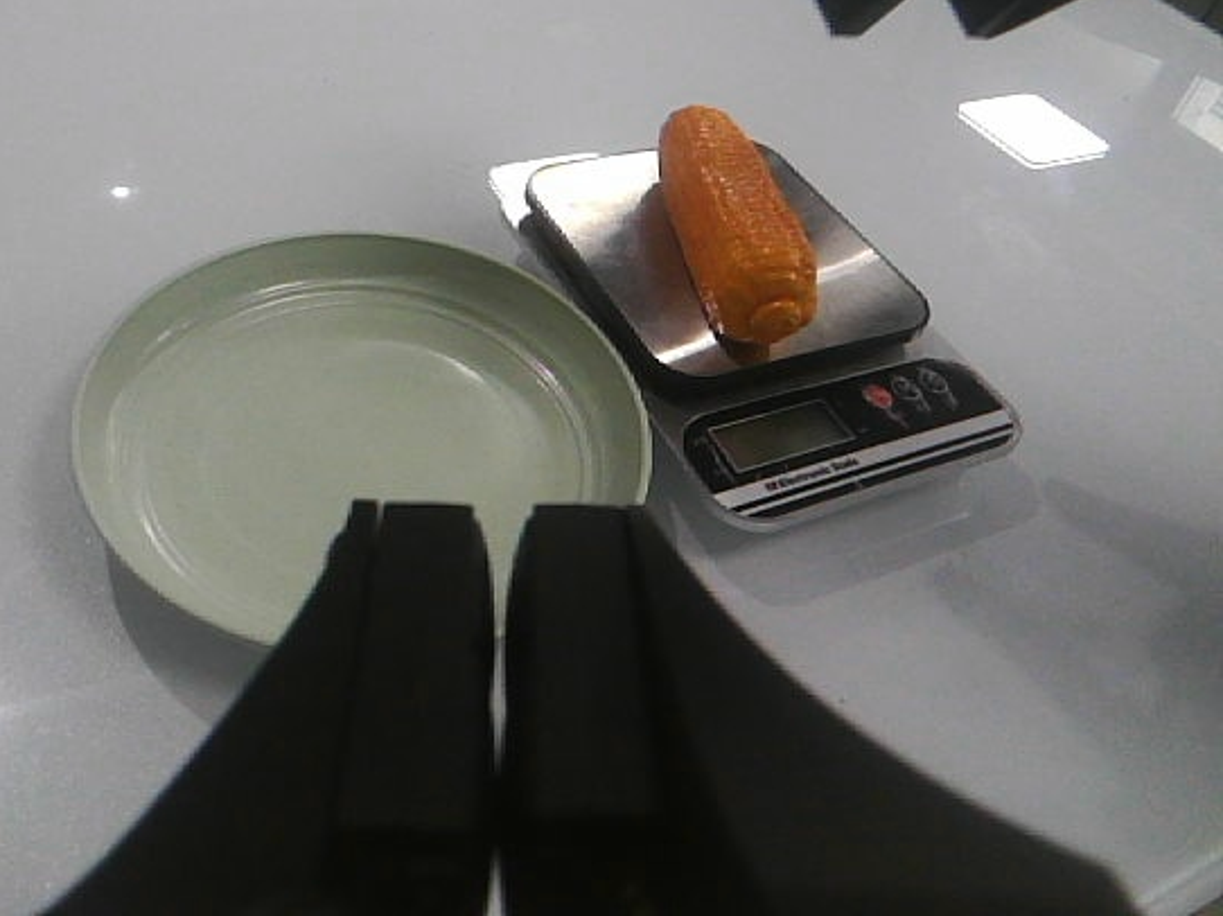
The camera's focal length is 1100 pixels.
Between saying the scale near x=799, y=429 is on the photo's right and saying it is on the photo's left, which is the mistake, the first or the second?
Answer:
The second
If the plate near x=303, y=375 were slid straight up to the top edge of the photo, would it still be in the left half?
Answer:
Yes
